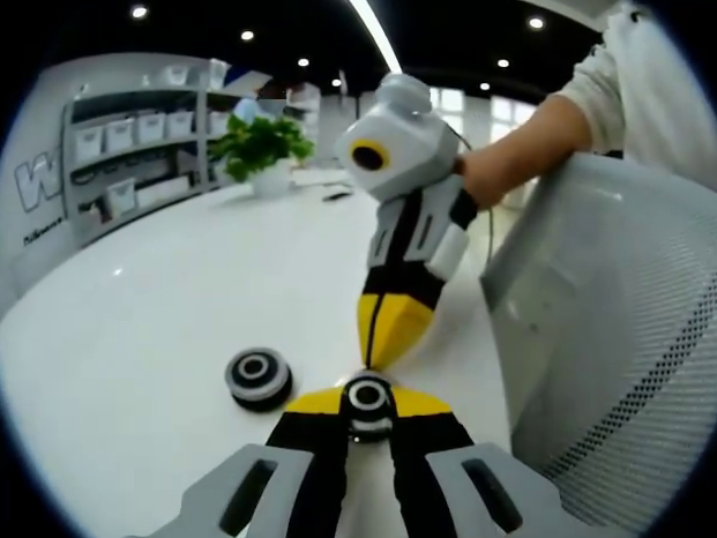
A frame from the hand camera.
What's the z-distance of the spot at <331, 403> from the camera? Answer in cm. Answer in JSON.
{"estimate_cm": 9.0}
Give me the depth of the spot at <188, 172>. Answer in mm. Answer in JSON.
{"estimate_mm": 2125}
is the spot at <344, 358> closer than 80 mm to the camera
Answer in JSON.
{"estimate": false}
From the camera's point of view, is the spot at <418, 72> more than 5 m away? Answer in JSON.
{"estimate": false}
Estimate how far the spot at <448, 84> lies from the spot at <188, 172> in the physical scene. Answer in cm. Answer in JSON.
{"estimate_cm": 451.7}
